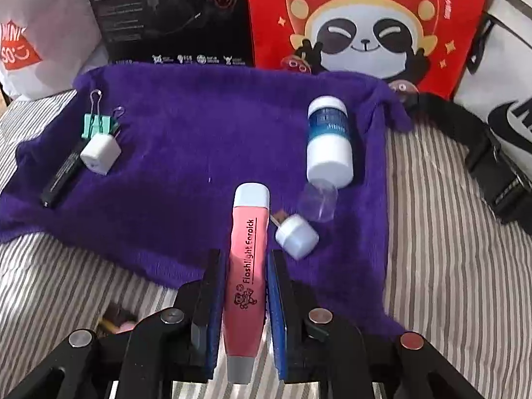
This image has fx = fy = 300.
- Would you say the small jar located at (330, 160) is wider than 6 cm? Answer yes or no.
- No.
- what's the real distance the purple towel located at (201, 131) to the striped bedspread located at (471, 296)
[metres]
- Roughly 0.280 m.
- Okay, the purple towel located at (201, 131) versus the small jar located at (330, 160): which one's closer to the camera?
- The small jar.
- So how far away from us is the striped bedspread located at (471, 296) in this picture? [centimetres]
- Roughly 16.7 cm.
